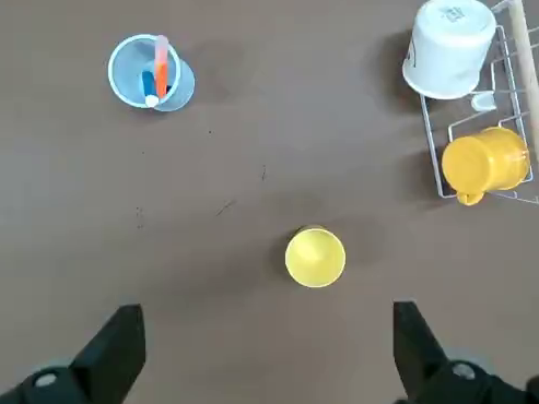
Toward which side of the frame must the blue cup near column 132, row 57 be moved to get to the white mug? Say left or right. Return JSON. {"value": "right"}
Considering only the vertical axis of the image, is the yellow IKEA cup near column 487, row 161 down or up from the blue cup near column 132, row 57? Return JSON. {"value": "down"}
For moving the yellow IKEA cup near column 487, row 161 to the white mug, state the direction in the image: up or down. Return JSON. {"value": "up"}
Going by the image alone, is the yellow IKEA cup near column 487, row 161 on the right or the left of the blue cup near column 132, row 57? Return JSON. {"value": "right"}
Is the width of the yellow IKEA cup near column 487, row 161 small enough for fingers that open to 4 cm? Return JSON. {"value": false}
